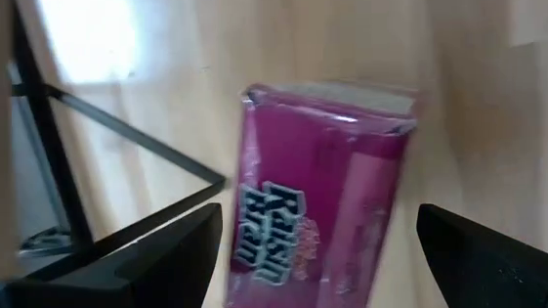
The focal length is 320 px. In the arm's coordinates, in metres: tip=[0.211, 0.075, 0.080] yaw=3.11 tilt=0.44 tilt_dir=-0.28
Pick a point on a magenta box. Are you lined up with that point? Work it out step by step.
Magenta box: at (314, 205)
Going straight down, the gripper lands at: (324, 219)
Offset right in the image ≈ 0.006 m (measured parallel to the ground, though from here the point appears left of the landing spot)
Offset up in the image ≈ 0.016 m
Image right, in the arm's axes = (cos(yaw), sin(yaw)) = (cos(3.11), sin(3.11)) = (-1.000, 0.032)
Image up, in the arm's axes = (-sin(yaw), cos(yaw)) = (-0.032, -1.000)
Move = offset right × image right + offset up × image up = 0.006 × (-1.000, 0.032) + 0.016 × (-0.032, -1.000) = (-0.007, -0.016) m
Goal = tip + move = (0.211, 0.075) + (-0.007, -0.016) = (0.204, 0.059) m
Length of the move = √((-0.007)² + (-0.016)²) = 0.017 m
Lined up (within 0.02 m)? 0.017 < 0.02, so yes
